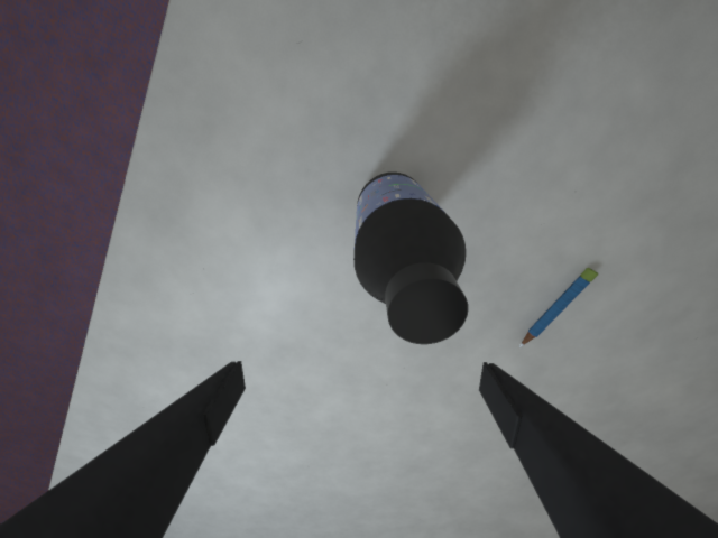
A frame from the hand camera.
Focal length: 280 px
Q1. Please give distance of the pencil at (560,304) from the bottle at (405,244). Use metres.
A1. 0.235

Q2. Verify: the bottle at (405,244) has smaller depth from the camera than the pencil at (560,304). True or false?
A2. True.

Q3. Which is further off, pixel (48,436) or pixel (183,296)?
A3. pixel (48,436)

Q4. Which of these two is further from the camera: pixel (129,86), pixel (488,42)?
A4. pixel (129,86)

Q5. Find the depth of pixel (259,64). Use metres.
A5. 0.196

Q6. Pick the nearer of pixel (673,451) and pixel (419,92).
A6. pixel (419,92)

